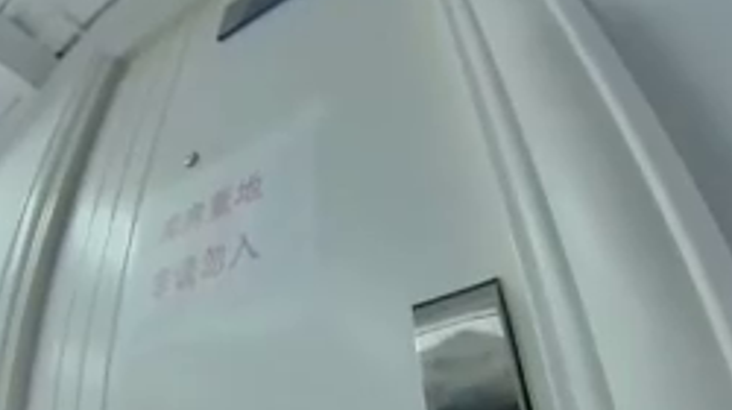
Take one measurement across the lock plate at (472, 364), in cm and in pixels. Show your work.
True size ~ 6.5 cm
Edges: (423, 379), (518, 357)
Size in pixels = sqrt((518 - 423)**2 + (379 - 357)**2) = 98 px
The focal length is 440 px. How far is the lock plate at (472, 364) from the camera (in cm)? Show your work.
Depth = focal length * true size / size in pixels = 440 * 6.5 / 98 = 29.2 cm
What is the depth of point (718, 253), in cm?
19.4
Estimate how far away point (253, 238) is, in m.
0.44
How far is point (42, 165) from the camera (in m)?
0.76
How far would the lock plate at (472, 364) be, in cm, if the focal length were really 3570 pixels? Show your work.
Depth = focal length * true size / size in pixels = 3570 * 6.5 / 98 = 236.8 cm
